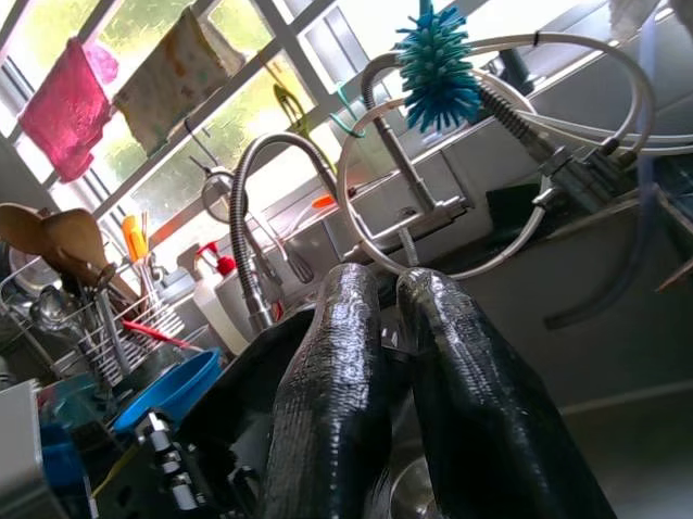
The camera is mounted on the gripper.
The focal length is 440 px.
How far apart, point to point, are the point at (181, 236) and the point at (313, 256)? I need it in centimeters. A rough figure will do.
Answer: 29 centimeters.
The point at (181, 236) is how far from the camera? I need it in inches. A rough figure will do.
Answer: 31 inches.
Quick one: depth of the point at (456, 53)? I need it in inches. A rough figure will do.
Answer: 13 inches.
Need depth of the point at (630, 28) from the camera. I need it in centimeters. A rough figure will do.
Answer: 40 centimeters.
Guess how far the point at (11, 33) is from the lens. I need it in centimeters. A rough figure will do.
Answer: 76 centimeters.
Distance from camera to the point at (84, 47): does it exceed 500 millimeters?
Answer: Yes.
